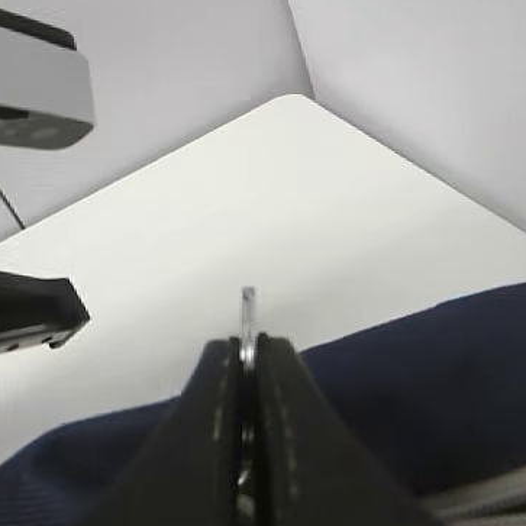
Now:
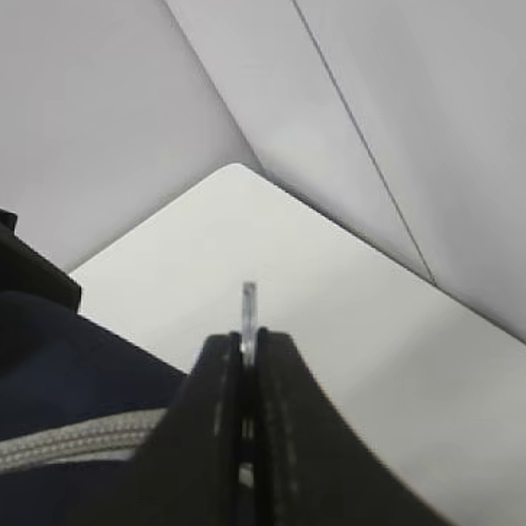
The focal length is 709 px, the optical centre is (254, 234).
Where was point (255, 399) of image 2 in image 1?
on the gripper
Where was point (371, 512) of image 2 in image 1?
on the gripper
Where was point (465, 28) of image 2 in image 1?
out of view
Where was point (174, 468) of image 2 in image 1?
on the gripper
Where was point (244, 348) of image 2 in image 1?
on the gripper
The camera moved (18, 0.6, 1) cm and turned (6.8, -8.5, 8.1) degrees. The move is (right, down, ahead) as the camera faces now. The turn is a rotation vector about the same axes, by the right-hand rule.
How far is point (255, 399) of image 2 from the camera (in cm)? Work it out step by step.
In image 1: it moves with the camera, so can't triangulate
Depth by eye ≈ 10.0 cm
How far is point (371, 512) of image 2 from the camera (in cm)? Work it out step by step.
In image 1: it moves with the camera, so can't triangulate
Depth by eye ≈ 7.0 cm
